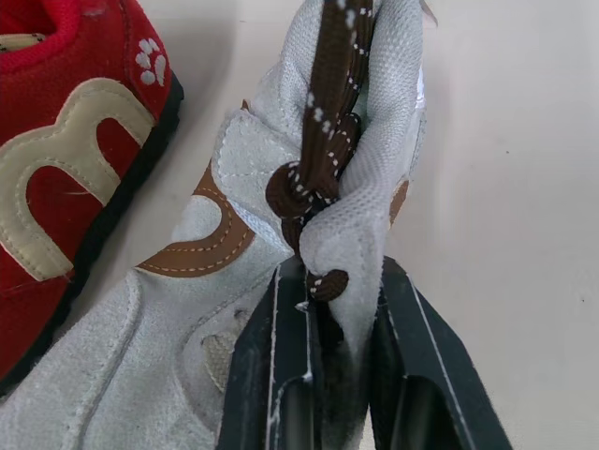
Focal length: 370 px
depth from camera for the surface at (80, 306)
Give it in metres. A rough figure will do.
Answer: 0.14 m or so.
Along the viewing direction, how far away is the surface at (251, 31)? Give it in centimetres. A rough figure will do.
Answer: 17 cm or so.
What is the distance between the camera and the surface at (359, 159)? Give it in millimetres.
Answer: It's roughly 69 mm from the lens.
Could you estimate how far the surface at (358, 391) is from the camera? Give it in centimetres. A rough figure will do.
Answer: Roughly 7 cm.
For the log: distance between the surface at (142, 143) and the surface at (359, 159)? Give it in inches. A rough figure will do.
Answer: It's about 4 in.
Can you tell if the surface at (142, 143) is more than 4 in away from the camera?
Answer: yes
